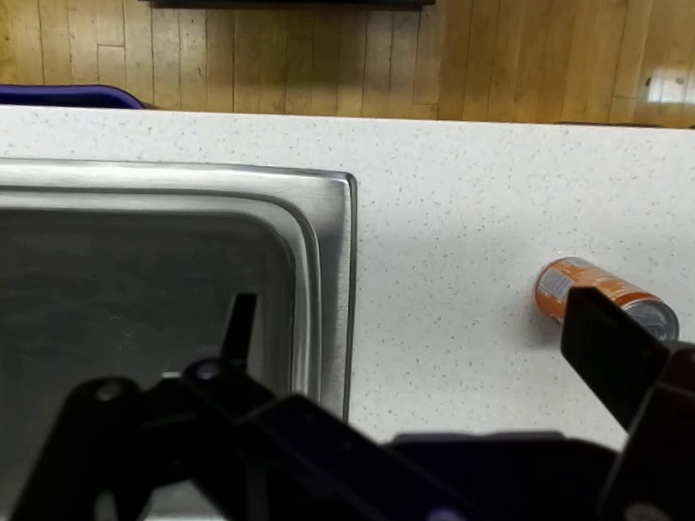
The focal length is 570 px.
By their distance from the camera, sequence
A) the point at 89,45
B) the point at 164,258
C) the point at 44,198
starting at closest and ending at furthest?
the point at 44,198
the point at 164,258
the point at 89,45

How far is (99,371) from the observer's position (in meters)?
0.582

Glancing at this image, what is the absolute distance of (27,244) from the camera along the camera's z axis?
53.3 cm

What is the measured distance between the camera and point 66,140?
1.359 ft

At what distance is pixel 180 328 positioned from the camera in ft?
1.899

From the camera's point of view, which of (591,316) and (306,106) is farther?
(306,106)

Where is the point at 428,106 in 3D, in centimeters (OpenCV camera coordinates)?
(18.2, -35.1, 129.8)

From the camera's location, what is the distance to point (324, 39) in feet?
4.039

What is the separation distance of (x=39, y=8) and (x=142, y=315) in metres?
0.943

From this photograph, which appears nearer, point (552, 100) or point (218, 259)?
point (218, 259)

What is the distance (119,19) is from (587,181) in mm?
1075

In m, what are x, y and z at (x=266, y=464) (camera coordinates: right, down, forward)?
(-0.014, 0.034, 0.093)

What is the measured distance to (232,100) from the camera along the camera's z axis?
1.246 metres

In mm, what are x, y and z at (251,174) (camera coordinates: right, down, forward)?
(-75, -67, 437)

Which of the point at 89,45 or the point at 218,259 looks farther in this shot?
the point at 89,45

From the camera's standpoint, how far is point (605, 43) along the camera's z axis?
1.297m

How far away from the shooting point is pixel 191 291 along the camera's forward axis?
57.0cm

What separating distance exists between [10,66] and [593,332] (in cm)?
137.5

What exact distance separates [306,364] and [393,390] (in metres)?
0.084

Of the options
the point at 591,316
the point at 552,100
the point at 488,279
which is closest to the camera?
the point at 591,316

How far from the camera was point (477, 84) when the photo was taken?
1.294m

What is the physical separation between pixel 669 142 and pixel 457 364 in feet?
0.826

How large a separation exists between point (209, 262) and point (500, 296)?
10.87 inches
